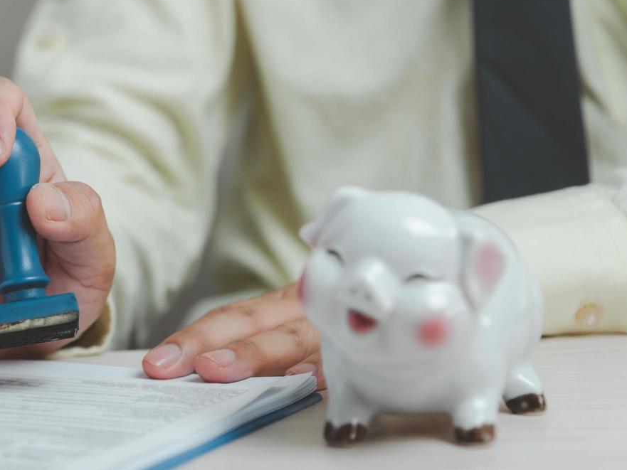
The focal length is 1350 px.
Prompt: Does the white ceramic piggy bank at pixel [419, 315] fit in 0.2 m of space side to side? (yes/no)
Response: Yes.

Prompt: Find the distance between the blue rubber stamp at pixel [20, 256] and the camera.
Response: The depth is 0.570 m.

